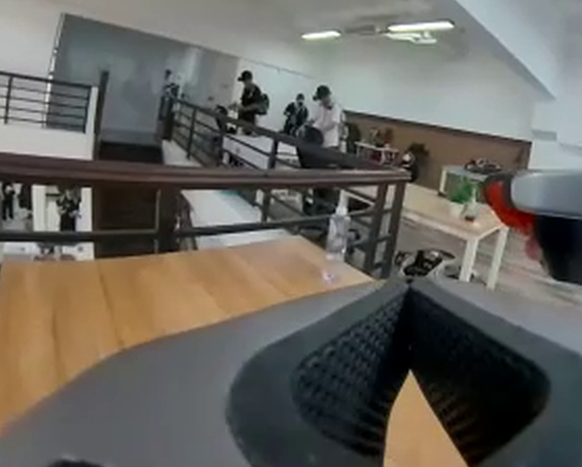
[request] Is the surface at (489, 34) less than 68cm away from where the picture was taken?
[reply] nope
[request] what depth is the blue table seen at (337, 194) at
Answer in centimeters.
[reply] can't see any blue table
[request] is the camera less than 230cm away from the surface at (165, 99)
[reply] nope
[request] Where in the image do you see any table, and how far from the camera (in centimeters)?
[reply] (149, 311), 70cm
